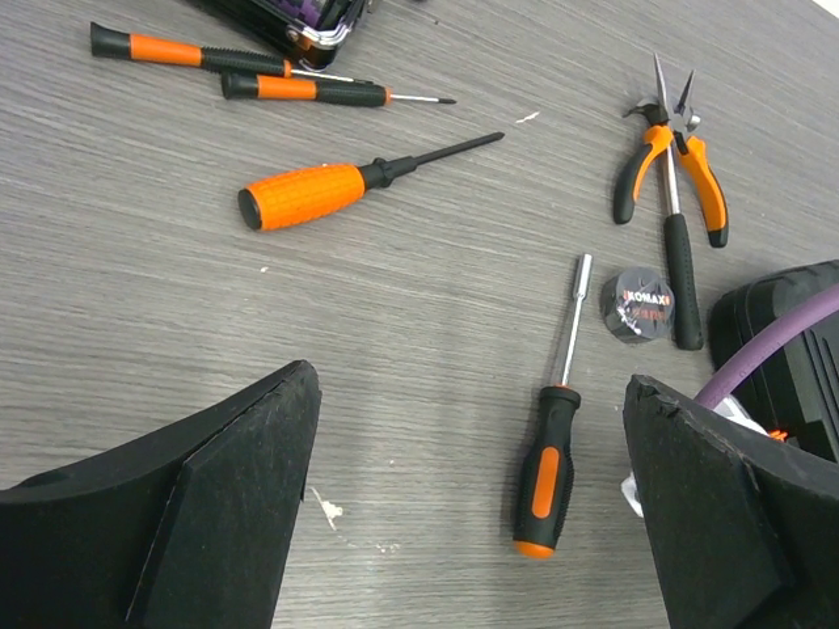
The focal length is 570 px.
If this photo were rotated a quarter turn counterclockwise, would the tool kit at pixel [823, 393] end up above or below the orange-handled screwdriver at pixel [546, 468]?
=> above
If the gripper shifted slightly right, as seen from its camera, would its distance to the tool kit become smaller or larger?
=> smaller
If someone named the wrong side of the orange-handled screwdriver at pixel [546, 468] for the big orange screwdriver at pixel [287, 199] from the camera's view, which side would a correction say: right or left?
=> left
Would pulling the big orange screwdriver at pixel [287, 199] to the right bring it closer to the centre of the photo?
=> yes
